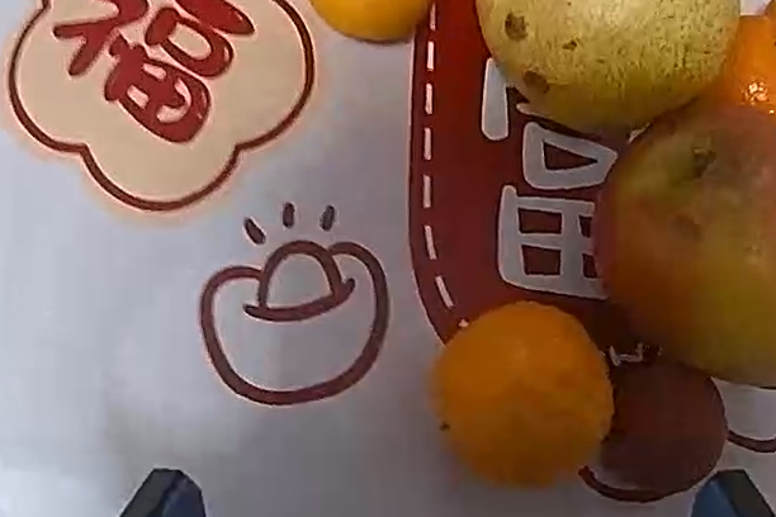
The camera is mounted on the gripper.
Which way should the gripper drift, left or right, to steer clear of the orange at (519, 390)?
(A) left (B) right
(A)
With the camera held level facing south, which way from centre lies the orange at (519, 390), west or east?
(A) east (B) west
(B)
